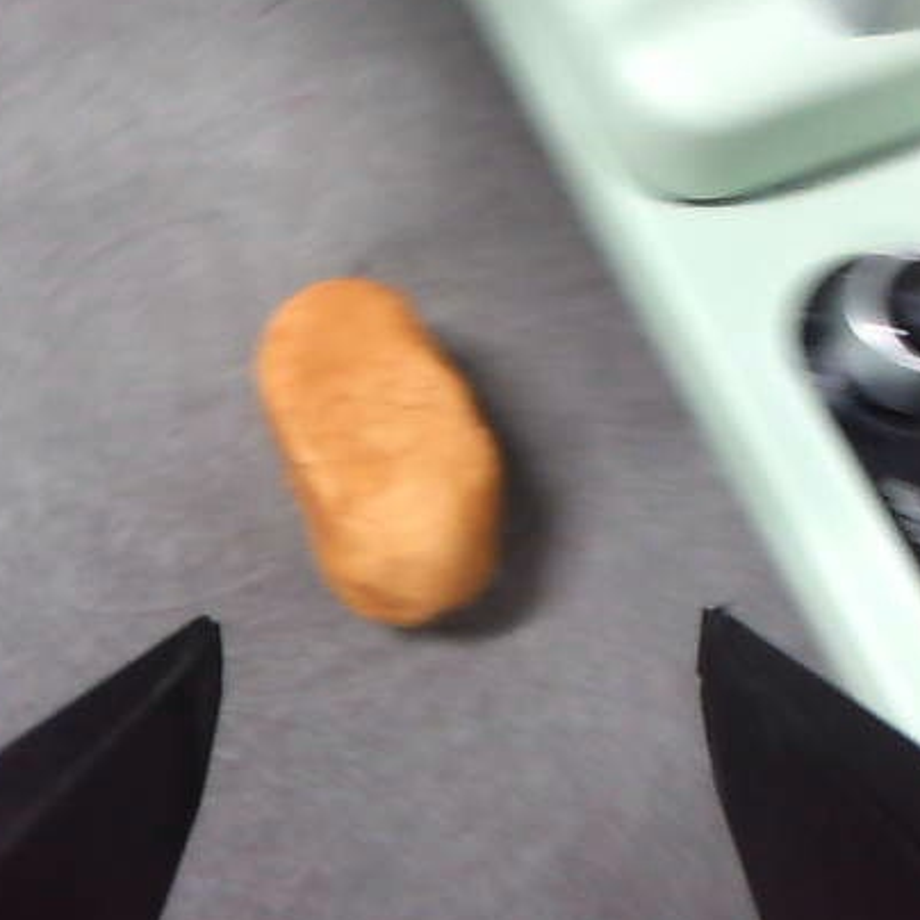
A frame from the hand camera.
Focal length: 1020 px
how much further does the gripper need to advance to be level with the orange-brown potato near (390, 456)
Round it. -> Estimated 5 in.
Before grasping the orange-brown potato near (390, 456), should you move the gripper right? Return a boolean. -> False
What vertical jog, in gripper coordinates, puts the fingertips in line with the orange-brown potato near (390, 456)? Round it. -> Move the gripper 1 in down.
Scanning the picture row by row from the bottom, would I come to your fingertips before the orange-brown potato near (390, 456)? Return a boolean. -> True.
